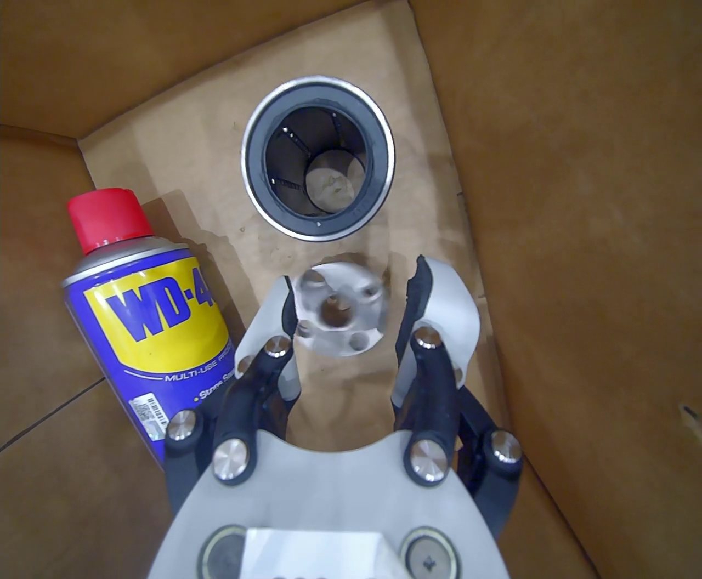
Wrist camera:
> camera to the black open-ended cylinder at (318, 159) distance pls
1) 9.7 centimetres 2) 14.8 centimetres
2
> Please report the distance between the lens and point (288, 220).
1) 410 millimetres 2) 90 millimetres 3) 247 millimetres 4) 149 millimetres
2
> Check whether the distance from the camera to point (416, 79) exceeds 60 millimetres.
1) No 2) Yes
2
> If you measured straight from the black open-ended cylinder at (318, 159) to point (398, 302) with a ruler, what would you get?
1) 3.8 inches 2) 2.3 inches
1
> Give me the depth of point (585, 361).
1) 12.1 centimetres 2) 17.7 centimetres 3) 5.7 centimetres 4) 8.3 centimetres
4
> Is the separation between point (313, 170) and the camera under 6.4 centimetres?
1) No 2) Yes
1
